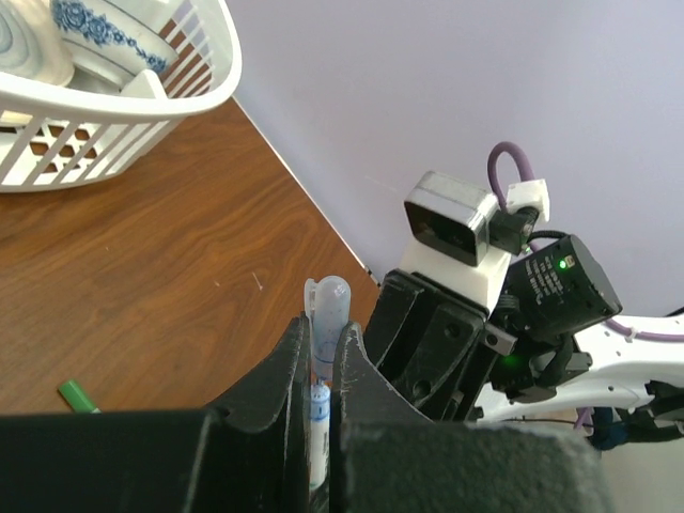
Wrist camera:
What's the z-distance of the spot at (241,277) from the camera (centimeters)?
about 51.5 cm

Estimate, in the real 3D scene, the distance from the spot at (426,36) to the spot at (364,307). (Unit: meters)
about 0.421 m

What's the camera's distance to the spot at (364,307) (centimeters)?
about 69.1 cm

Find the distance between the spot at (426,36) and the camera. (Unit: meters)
about 0.600 m

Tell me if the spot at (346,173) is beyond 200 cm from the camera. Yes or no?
no

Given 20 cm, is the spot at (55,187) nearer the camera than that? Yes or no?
no

